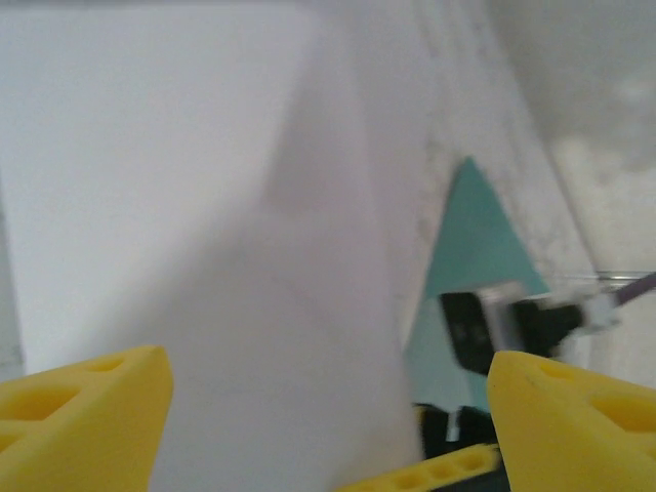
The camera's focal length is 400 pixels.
the sheet seen at 226,257 further than 9 cm from cam
Return a boolean. true
Which is the far one, the folder seen at 467,236 or the point at 392,88? Reply in plain English. Of the folder seen at 467,236 and the point at 392,88, the more distant from the viewpoint is the folder seen at 467,236.
Estimate the distance from the camera to the point at 445,377. Reply in plain English. The estimated depth of the point at 445,377 from the camera is 36.2 cm.
Depth ordering question: the point at 292,467 in front of the point at 144,239 relative to the camera? Return a boolean. false
What's the extra depth of the point at 429,82 beyond the point at 326,408? Reply in plain English. Seen from the camera, the point at 429,82 lies further off than the point at 326,408 by about 10.4 cm.
